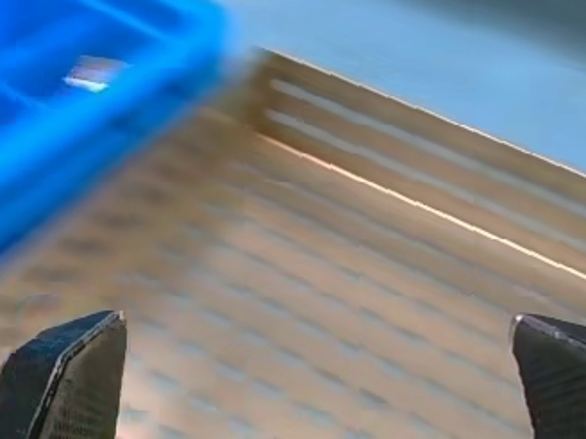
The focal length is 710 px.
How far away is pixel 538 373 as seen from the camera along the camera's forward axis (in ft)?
0.32

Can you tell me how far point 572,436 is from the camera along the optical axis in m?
0.09

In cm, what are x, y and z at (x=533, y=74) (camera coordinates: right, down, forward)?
(11.9, -7.2, 36.8)

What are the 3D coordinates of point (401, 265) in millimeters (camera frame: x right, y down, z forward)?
(39, 17, 260)

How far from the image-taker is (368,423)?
211mm

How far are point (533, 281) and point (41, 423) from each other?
0.23m

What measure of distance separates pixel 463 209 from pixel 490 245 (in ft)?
0.06

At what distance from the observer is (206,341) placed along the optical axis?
221 millimetres

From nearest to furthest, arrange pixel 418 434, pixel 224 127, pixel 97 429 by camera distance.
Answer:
pixel 97 429
pixel 418 434
pixel 224 127

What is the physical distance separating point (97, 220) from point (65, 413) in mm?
181

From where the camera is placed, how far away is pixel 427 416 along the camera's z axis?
0.709ft

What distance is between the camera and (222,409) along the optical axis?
0.21 metres

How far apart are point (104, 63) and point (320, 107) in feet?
0.28

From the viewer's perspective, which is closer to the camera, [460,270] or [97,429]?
[97,429]

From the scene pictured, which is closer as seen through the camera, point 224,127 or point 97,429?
point 97,429

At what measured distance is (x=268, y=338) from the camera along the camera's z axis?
227mm

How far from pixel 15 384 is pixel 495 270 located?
0.718ft

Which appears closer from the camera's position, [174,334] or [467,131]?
[174,334]

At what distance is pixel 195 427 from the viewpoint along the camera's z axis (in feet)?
0.66

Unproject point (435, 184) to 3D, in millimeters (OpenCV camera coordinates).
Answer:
(54, -13, 278)

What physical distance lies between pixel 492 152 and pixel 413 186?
0.03m

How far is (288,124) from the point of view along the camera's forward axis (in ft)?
0.95

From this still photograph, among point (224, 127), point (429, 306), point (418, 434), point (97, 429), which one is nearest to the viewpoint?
point (97, 429)
